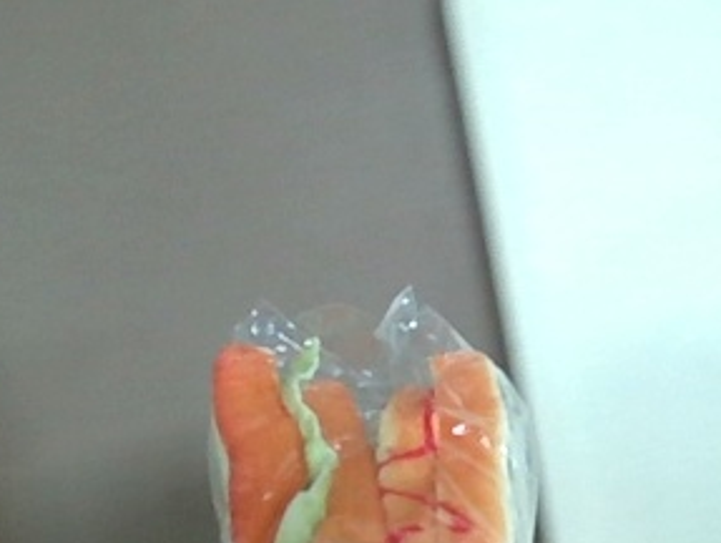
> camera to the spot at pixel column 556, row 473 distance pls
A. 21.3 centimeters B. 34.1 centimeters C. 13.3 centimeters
B
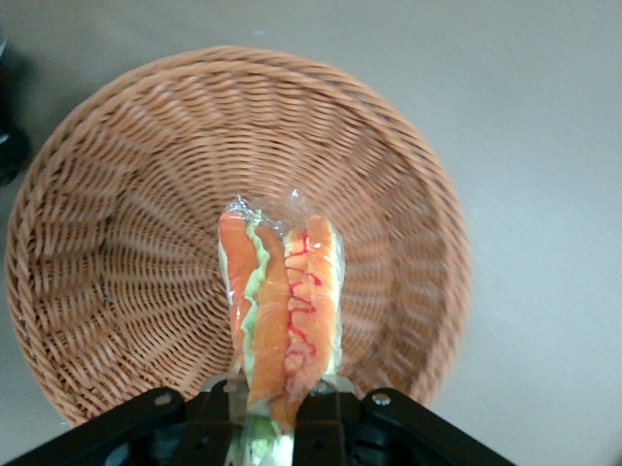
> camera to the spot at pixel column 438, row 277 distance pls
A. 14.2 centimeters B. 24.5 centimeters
B
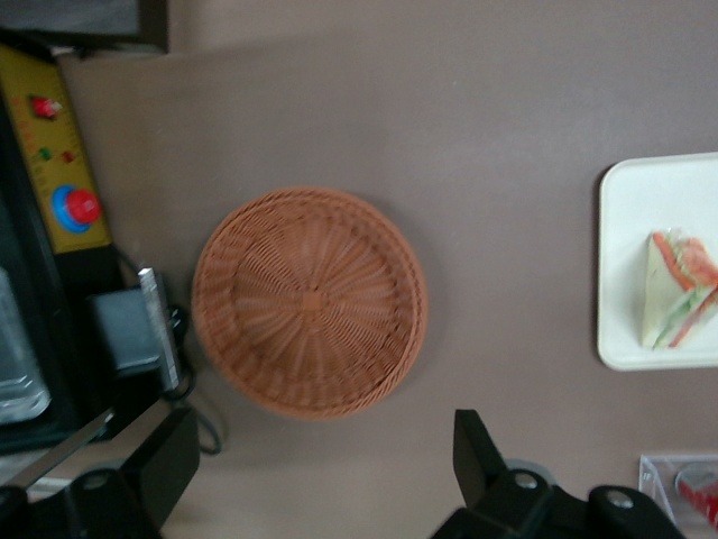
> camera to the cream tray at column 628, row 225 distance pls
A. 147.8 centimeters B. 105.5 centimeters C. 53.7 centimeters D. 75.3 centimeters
C
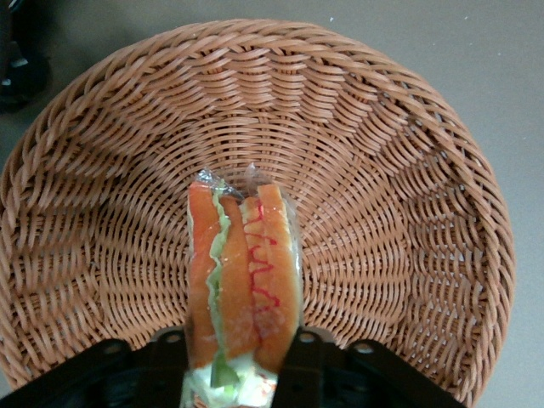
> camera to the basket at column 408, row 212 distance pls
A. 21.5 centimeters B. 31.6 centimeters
A
